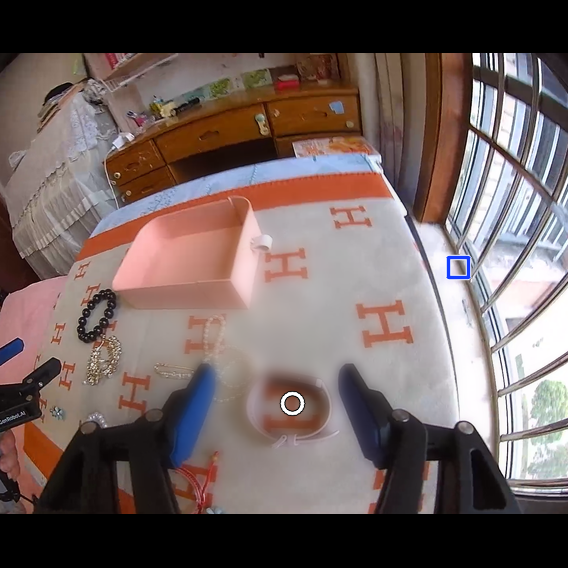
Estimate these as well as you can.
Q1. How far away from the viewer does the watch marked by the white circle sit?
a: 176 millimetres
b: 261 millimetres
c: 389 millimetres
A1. a

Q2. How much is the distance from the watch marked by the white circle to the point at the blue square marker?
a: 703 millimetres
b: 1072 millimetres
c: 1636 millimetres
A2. a

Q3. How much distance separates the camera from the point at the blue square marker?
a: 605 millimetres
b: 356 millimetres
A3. a

